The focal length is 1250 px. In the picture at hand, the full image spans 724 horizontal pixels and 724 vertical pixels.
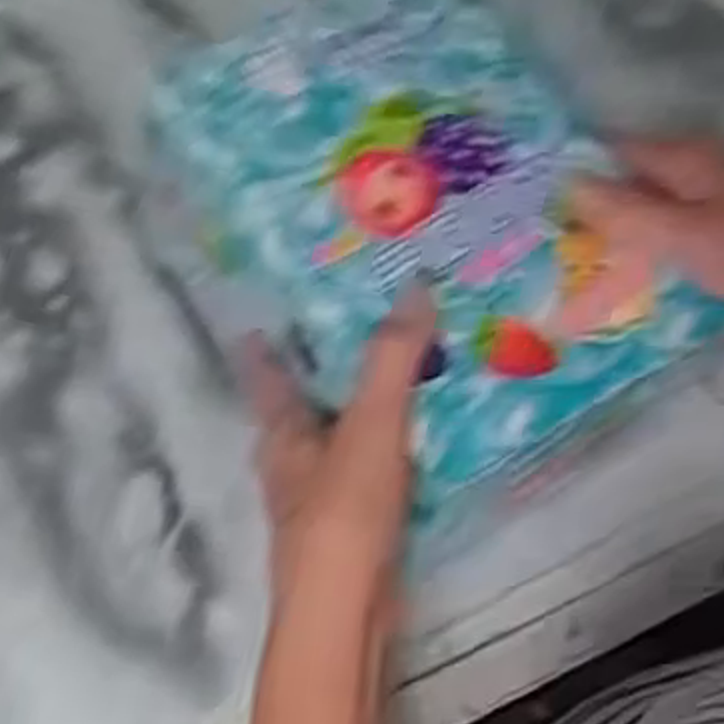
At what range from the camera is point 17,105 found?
651 millimetres

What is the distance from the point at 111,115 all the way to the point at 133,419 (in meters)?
0.174

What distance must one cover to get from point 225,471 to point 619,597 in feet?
0.603

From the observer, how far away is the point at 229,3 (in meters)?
0.687

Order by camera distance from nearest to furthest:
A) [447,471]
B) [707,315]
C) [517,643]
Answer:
[447,471]
[707,315]
[517,643]

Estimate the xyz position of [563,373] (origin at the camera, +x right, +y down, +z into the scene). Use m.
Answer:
(0.074, 0.004, 0.464)

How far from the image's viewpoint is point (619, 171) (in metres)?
0.509

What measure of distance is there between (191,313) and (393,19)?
0.161m

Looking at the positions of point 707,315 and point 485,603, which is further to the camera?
point 485,603

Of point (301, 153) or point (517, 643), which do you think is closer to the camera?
point (301, 153)

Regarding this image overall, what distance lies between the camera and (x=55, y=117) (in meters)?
0.651

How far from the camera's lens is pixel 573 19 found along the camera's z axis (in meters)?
0.690

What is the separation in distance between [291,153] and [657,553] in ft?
0.793

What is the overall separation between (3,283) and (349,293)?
218mm

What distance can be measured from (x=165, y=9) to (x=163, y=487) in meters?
0.275

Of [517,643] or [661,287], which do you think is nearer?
[661,287]

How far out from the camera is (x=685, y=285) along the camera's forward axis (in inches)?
19.21

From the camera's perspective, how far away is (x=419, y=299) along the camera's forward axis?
455 mm

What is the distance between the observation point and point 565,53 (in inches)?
26.89

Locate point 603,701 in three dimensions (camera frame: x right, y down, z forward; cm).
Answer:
(10.2, 14.4, 53.1)

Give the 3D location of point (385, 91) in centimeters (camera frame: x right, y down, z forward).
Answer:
(0.9, -11.2, 51.7)

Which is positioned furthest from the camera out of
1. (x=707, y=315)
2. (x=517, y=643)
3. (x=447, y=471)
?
(x=517, y=643)

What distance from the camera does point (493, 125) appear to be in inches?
20.38
